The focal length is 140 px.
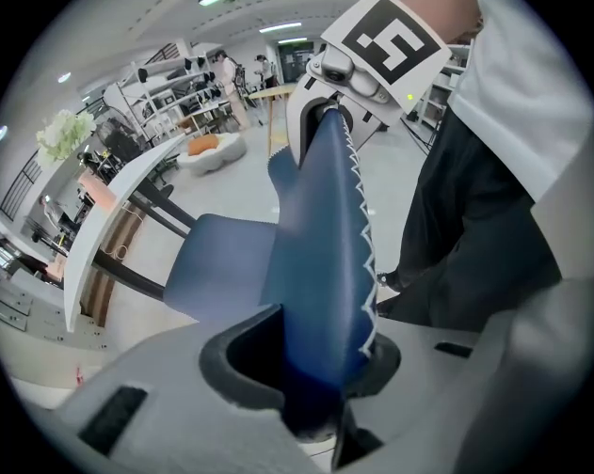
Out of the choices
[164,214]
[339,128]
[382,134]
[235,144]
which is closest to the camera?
[339,128]

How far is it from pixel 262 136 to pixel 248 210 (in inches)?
62.12

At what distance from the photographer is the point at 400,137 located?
167.0 centimetres

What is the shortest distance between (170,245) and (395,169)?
237.8 centimetres

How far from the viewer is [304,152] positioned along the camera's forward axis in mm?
163

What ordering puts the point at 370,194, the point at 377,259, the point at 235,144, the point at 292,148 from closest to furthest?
the point at 292,148, the point at 377,259, the point at 370,194, the point at 235,144

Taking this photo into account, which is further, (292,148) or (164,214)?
(164,214)

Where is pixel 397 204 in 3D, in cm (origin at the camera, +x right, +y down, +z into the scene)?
(85.1, -27.4, 104.1)

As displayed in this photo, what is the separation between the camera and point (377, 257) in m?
0.849

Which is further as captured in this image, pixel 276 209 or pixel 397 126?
pixel 397 126

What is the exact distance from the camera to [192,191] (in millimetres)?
1431

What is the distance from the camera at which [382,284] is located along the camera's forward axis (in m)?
0.748

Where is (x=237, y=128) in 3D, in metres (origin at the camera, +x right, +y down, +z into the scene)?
(-1.217, -2.243, 2.372)

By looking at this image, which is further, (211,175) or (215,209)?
(211,175)

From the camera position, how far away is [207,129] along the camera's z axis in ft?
6.620

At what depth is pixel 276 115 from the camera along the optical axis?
2.430m

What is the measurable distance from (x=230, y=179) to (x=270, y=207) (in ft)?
2.368

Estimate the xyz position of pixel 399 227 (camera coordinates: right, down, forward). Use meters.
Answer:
(0.775, -0.074, 0.939)

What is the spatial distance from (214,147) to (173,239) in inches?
45.57

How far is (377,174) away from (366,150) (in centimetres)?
48.2

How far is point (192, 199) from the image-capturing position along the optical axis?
1.349 m

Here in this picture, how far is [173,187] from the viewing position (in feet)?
5.166

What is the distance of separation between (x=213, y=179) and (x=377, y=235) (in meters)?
1.795
